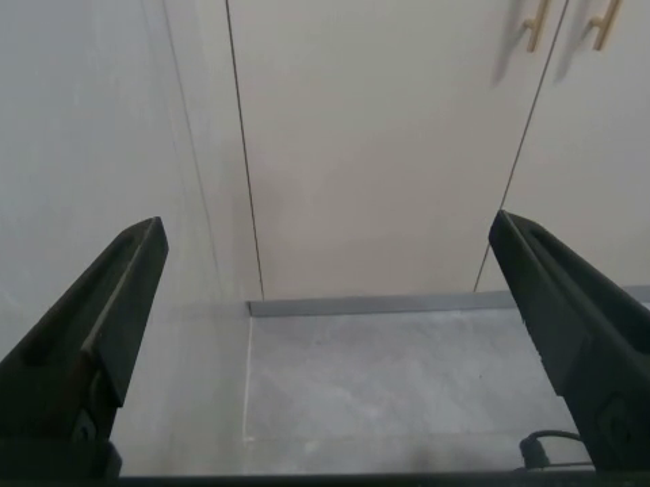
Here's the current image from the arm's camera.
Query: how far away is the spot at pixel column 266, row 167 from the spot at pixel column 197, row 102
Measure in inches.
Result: 7.2 in
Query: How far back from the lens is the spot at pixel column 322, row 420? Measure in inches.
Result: 29.7 in
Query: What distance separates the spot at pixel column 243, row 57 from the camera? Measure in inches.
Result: 20.6 in
